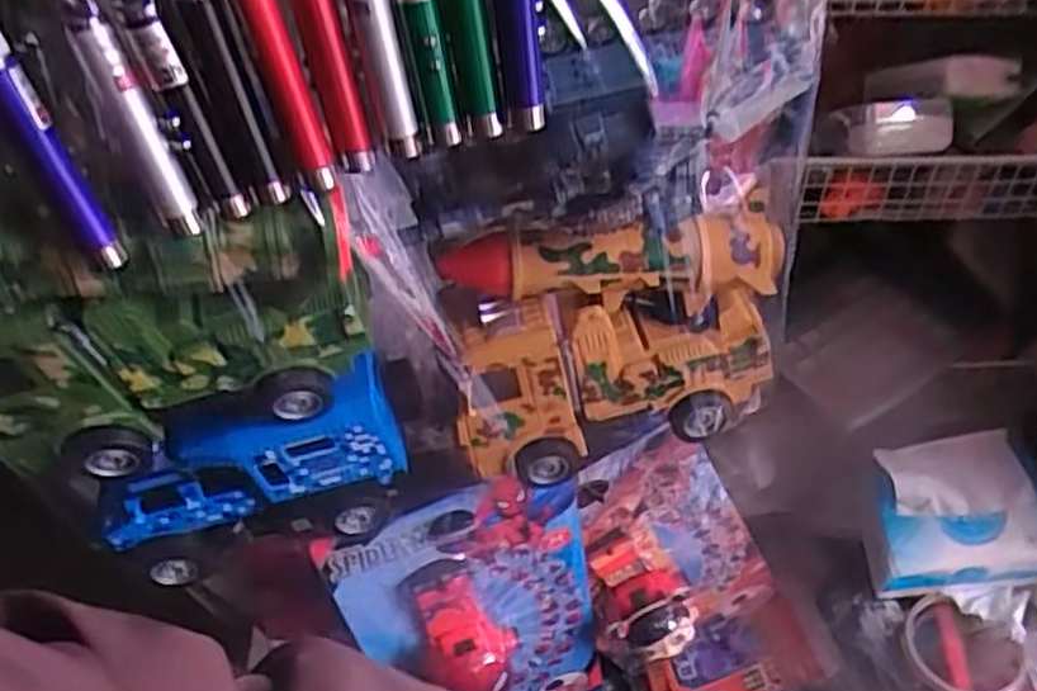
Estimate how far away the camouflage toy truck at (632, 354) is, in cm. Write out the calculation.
Edges: (453, 317), (784, 265)
Actual size ≈ 14.8 cm
Size in pixels = √((784 − 453)² + (317 − 265)²) = 335 px
Focal length ≈ 890 px
Distance from the camera = focal length × actual size ÷ size in pixels = 890 × 14.8 ÷ 335 = 39.3 cm
